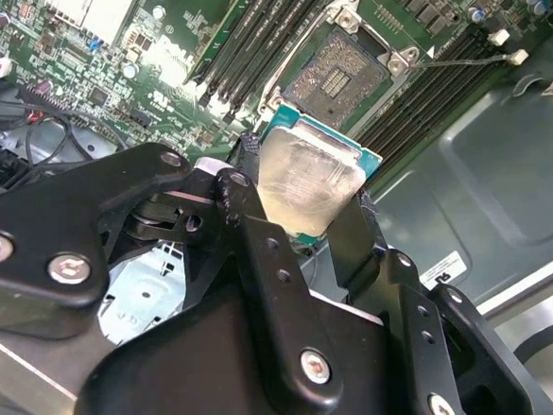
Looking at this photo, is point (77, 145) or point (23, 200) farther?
point (77, 145)

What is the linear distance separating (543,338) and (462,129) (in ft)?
0.618

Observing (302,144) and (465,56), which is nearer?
(302,144)

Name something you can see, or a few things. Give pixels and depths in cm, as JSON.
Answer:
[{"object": "cpu", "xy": [309, 181], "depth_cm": 14.5}]

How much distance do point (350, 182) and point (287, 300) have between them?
8.2 centimetres

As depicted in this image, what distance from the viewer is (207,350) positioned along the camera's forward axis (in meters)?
0.064

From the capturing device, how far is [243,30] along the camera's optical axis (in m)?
0.243

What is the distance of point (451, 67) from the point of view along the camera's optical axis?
25.6cm

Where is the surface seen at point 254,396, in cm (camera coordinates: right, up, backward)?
(-0.3, -3.0, -6.0)

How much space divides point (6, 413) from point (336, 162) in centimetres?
11.5

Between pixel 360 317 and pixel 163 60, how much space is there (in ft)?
0.765

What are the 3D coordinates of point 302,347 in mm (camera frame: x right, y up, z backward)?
(4, -24, -64)

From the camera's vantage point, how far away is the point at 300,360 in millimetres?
62

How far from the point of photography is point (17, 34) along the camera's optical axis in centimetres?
24.9

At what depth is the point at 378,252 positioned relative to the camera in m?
0.125

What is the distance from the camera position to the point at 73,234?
67mm

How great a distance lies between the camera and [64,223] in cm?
6.8
